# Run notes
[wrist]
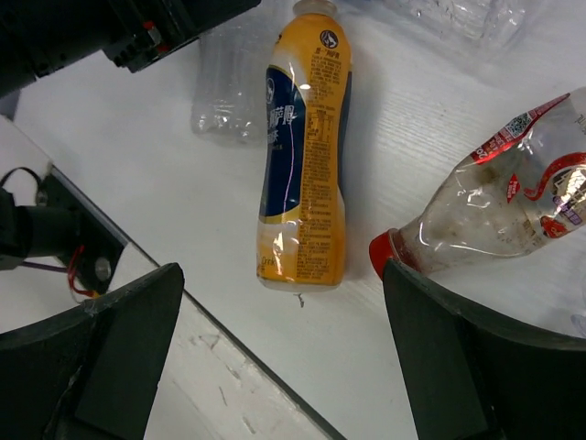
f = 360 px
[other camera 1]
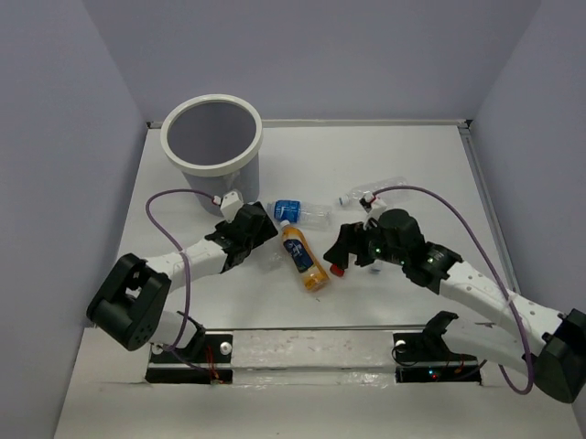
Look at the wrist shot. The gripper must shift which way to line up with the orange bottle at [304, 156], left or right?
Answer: Right, judging by the image.
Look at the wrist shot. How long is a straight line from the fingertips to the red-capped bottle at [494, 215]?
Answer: 12.4 centimeters away.
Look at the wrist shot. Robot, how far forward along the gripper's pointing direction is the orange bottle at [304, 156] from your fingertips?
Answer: Something like 10.7 centimeters.
